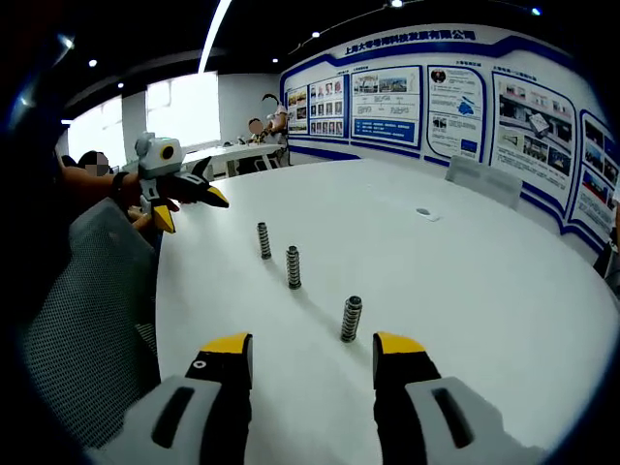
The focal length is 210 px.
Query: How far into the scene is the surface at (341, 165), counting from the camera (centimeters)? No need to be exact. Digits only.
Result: 99
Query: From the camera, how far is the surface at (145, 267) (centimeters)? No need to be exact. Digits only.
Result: 28
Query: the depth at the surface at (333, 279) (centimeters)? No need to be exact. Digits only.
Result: 27
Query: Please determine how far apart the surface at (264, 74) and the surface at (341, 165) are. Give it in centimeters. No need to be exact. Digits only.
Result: 460
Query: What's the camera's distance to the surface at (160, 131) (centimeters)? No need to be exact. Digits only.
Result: 292
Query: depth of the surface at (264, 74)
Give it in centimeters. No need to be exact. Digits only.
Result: 359
